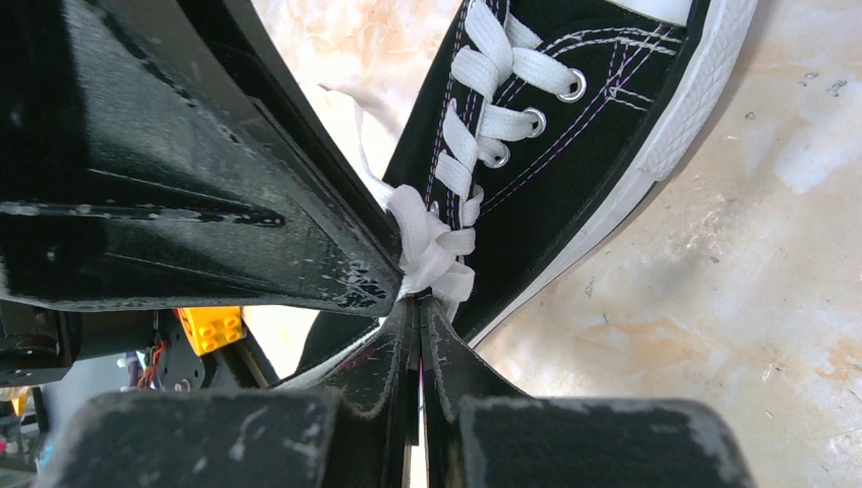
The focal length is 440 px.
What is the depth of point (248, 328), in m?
0.315
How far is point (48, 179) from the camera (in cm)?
8.3
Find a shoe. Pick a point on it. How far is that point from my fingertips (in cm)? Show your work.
Where the fingertips would meet: at (419, 307), depth ≈ 14.9 cm
Shoe: at (572, 86), depth ≈ 13.0 cm
Forward = object depth − fingertip depth = 13.0 − 14.9 = -1.9 cm
Right of the fingertips ≈ 4.6 cm
Down from the fingertips ≈ -6.8 cm
Distance = √(forward² + right² + down²) = √((-1.9)² + 4.6² + (-6.8)²) = 8.4 cm
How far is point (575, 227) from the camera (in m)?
0.137
